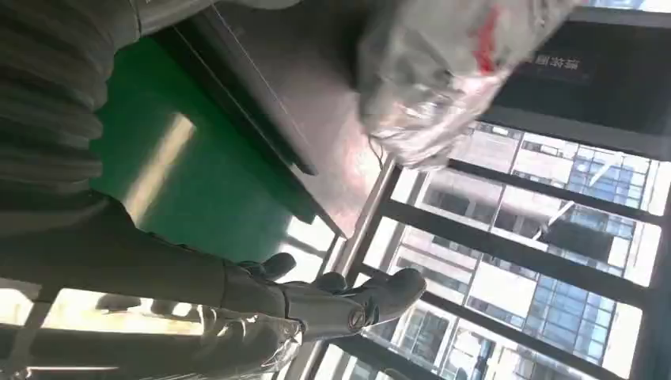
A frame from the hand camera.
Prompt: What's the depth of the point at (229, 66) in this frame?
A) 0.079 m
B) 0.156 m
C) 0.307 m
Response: C

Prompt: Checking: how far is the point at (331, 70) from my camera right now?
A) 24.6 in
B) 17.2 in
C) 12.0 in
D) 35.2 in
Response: B

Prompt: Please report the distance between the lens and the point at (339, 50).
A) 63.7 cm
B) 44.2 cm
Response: B

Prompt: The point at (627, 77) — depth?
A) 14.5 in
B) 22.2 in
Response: A

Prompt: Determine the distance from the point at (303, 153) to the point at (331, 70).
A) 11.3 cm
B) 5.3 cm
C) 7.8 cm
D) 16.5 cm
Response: A

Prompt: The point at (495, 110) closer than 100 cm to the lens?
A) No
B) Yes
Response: B

